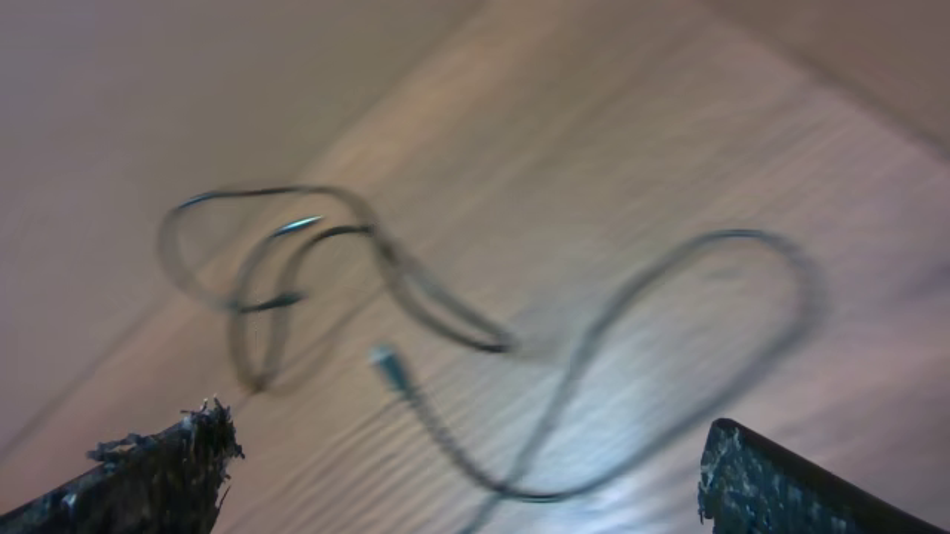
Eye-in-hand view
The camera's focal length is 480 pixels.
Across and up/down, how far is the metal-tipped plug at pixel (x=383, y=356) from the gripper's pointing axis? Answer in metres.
It's 0.067 m left and 0.143 m down.

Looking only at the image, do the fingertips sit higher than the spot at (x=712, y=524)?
Yes.

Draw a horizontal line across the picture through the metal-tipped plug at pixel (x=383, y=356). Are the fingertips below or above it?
In the picture, the fingertips are below the metal-tipped plug at pixel (x=383, y=356).

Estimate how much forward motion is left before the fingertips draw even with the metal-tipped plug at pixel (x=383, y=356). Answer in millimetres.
230 mm ahead.

